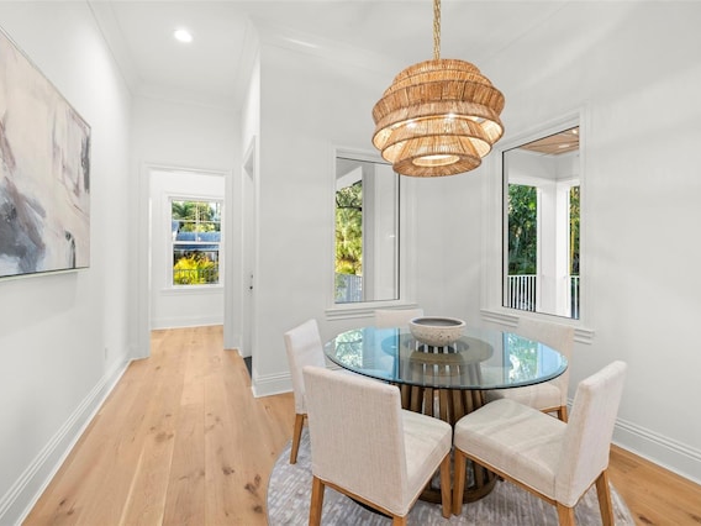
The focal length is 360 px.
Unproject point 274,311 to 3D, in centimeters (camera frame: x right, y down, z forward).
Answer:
(-66, 43, 321)

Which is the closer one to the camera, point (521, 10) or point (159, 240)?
point (521, 10)

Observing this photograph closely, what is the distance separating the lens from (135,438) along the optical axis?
244 centimetres

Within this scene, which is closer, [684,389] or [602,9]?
[684,389]

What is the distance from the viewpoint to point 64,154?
87.6 inches

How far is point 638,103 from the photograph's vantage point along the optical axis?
87.4 inches

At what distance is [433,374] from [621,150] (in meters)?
2.00

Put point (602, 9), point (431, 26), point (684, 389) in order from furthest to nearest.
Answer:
point (431, 26) → point (602, 9) → point (684, 389)

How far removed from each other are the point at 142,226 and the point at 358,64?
301 centimetres

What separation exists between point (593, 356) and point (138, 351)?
451 centimetres

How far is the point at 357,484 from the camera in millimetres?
1324

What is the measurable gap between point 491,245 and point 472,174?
0.75m

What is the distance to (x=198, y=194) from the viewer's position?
6.23 metres

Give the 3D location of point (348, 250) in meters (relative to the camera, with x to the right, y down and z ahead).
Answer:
(-0.01, -0.13, 3.75)

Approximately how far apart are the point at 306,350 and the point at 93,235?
6.72 feet

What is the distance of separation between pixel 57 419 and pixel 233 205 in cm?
295

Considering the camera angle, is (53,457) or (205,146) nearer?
(53,457)

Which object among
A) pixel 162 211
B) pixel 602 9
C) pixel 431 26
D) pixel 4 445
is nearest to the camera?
pixel 4 445

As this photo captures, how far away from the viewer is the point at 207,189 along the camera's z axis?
248 inches

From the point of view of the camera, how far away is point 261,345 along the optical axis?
125 inches

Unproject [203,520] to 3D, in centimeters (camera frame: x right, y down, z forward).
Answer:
(-67, 117, 167)

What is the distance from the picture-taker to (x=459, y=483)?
63.8 inches

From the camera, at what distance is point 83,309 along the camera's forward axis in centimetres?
267
